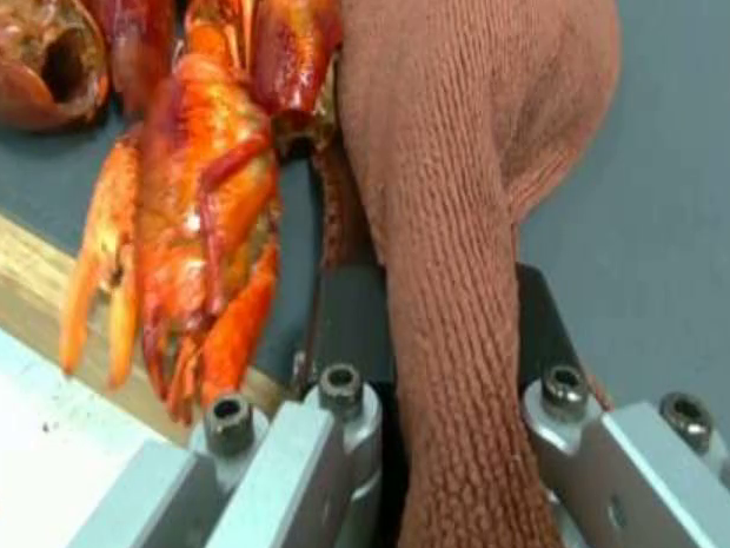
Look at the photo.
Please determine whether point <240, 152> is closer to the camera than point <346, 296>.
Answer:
No.
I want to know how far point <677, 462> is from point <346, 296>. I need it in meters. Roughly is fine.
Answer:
0.06
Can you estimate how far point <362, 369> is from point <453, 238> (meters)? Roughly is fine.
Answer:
0.02
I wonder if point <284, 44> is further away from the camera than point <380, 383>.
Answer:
Yes.
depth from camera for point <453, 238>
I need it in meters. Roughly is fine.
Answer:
0.10
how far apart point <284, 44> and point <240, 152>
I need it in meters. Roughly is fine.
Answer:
0.02
